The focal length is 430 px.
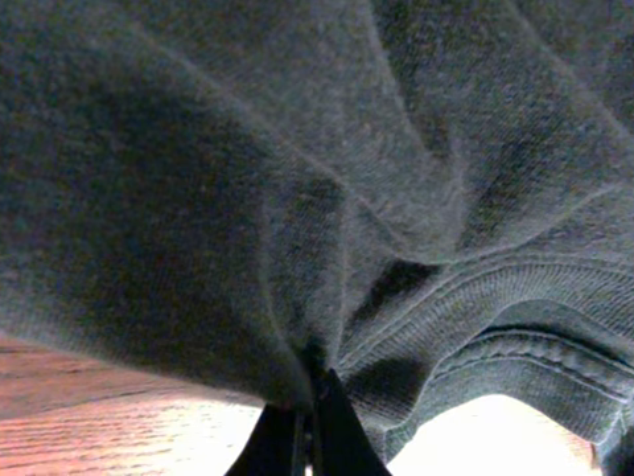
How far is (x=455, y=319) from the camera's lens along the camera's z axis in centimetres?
11.4

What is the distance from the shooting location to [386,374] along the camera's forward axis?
11.2 centimetres

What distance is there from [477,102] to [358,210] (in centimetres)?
3.4

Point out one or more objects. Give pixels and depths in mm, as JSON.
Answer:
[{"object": "fabric", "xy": [297, 317], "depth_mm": 93}]

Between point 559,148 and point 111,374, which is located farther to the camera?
point 559,148

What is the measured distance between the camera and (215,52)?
0.068m

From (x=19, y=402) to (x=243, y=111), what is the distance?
6.3 centimetres

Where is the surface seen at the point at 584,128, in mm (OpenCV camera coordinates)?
(65, -27, 104)

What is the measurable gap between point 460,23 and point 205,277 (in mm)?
70

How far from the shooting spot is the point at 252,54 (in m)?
0.069

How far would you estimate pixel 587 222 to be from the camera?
0.396 ft

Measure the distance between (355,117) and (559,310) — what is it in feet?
0.328

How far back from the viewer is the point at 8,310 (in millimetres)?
67

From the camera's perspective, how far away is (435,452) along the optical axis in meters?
0.136

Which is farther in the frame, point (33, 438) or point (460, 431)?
point (460, 431)

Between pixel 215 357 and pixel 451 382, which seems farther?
pixel 451 382

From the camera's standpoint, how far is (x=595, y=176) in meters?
0.111

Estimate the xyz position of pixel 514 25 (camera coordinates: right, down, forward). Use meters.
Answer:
(0.041, -0.044, 0.088)
